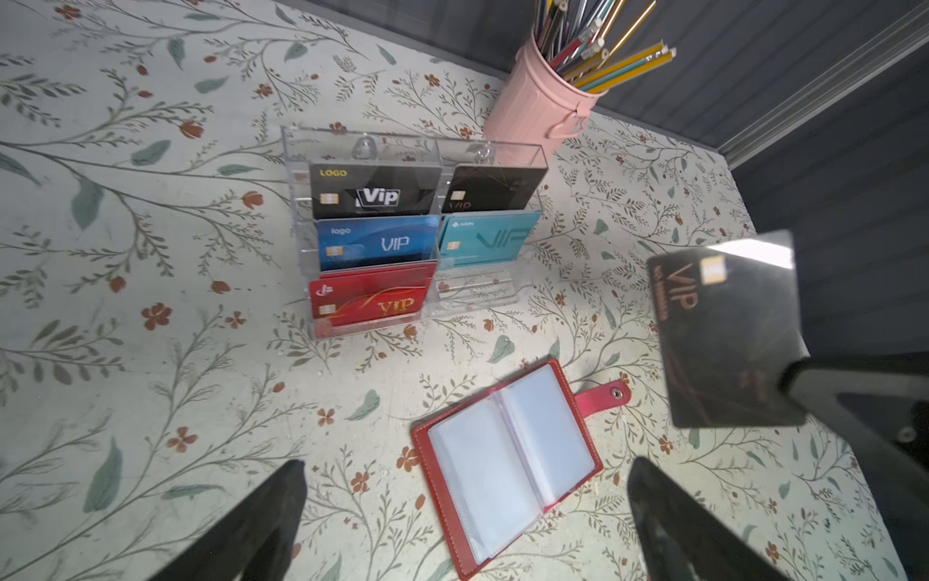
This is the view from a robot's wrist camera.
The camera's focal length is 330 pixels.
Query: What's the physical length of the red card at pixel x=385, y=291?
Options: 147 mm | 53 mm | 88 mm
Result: 88 mm
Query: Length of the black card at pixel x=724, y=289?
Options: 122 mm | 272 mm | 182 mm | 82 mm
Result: 82 mm
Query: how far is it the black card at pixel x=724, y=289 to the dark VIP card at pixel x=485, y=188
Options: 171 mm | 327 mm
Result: 171 mm
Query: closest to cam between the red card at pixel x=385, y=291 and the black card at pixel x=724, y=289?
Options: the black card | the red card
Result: the black card
